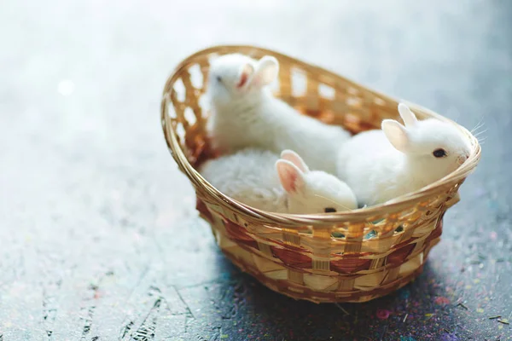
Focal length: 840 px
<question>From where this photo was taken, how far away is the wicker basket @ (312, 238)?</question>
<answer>approximately 58.1 centimetres</answer>
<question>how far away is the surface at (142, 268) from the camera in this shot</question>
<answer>approximately 69.7 centimetres</answer>
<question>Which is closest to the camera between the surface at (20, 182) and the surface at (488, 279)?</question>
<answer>the surface at (488, 279)</answer>
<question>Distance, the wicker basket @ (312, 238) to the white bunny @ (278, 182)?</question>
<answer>approximately 9.9 centimetres</answer>
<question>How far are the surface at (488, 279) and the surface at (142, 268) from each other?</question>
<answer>approximately 28.1 centimetres</answer>
